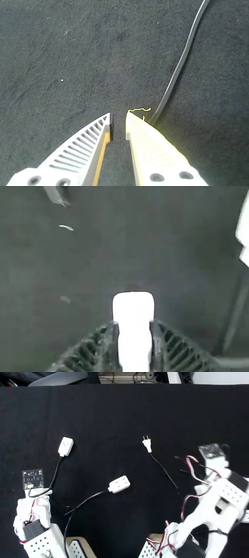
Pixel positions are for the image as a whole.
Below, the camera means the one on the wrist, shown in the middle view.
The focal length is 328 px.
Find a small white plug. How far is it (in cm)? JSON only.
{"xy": [132, 319], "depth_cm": 12.6}
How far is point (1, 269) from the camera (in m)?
0.164
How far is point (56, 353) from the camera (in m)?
0.185
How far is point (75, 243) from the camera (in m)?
0.163
